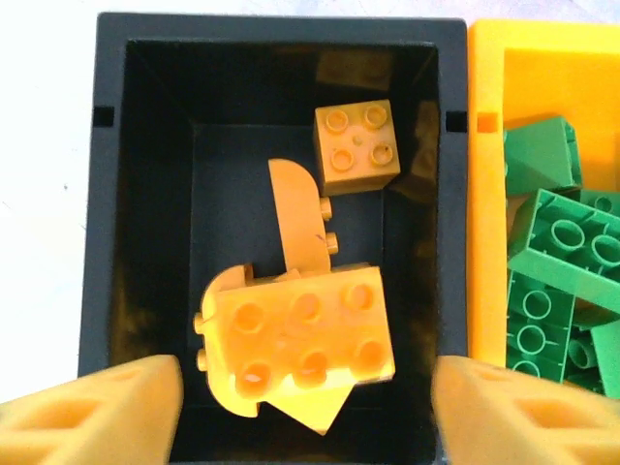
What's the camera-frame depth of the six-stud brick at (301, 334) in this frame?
Looks like 12.6 centimetres.

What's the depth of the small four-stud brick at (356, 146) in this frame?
Looks like 15.8 centimetres.

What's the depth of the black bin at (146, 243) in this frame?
Looks like 14.2 centimetres.

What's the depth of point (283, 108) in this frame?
Looks like 17.4 centimetres.

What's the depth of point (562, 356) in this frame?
Looks like 16.3 centimetres.

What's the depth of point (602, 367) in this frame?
Looks like 16.1 centimetres.

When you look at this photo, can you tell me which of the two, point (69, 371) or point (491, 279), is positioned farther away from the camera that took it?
Probably point (69, 371).

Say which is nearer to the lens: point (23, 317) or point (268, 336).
Point (268, 336) is the nearer one.

